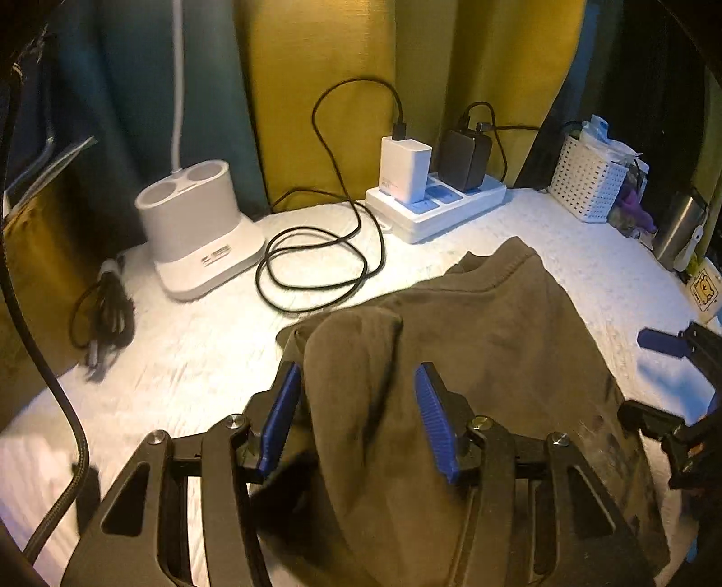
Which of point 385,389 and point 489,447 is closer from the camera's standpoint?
point 489,447

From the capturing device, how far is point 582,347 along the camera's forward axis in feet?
0.468

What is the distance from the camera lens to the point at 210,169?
8.00 inches

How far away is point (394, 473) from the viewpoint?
10.4cm

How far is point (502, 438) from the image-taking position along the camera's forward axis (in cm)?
6.7

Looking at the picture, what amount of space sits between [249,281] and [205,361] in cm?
7.6

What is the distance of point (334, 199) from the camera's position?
0.294 meters

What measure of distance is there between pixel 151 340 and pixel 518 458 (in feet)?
0.758

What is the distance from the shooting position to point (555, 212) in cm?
32.9

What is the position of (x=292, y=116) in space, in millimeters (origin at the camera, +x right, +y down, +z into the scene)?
(-60, -162, 204)

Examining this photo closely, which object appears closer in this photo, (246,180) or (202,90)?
(202,90)

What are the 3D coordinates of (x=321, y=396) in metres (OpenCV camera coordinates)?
(-0.015, 0.040, 0.108)

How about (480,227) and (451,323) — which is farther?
(480,227)

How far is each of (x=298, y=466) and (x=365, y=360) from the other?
5.9 centimetres

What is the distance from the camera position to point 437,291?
0.562ft

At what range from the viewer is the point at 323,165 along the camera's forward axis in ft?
0.849

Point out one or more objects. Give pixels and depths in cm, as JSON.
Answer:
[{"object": "power strip", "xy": [433, 208], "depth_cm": 25.2}]

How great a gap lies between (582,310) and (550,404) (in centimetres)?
14.6
